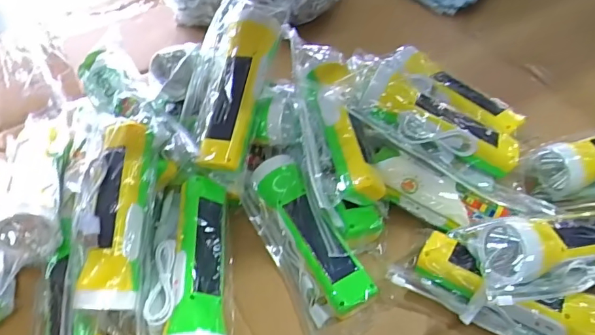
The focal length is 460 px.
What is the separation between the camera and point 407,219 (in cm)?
48.4

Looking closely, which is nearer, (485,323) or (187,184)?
(485,323)

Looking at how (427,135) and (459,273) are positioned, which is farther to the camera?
(427,135)

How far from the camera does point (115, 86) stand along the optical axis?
485mm

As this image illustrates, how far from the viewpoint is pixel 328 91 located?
1.520 feet

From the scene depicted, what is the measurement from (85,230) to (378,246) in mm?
267

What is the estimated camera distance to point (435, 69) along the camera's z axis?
0.544m

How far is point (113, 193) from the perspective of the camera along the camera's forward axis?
1.326ft

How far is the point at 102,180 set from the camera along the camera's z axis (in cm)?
41.0

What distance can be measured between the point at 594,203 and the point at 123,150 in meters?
0.443

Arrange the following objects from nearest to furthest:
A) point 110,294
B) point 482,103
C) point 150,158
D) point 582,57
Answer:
point 110,294
point 150,158
point 482,103
point 582,57

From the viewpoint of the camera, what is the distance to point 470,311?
0.343m

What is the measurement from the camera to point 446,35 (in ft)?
2.207

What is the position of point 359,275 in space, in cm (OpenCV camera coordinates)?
(5.4, 9.5, 40.2)

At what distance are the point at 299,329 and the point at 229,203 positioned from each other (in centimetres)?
14.6

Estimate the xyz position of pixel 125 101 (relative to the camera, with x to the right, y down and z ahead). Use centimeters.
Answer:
(-18.1, -7.0, 47.9)

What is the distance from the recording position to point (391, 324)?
40.1 centimetres

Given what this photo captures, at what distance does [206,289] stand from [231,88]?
0.191 m

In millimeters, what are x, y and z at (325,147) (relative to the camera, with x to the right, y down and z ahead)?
(29, -20, 466)

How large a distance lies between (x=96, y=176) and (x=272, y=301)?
19.7cm

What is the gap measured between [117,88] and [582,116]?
512 mm

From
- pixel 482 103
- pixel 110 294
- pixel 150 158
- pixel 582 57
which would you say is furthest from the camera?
pixel 582 57

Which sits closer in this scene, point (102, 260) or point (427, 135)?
point (102, 260)
